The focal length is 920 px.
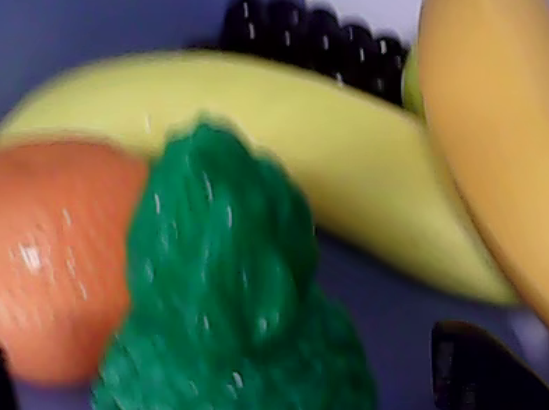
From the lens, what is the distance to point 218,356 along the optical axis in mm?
135

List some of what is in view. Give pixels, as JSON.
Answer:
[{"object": "orange", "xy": [28, 254]}, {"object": "pineapple", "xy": [238, 359]}]

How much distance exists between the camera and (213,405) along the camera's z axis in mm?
139

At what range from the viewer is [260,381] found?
0.140 m

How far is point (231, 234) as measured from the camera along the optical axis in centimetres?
12.7

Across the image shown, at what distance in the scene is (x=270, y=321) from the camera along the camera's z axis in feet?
0.439

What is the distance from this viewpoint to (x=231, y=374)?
139 millimetres

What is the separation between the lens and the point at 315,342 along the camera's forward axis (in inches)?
5.74
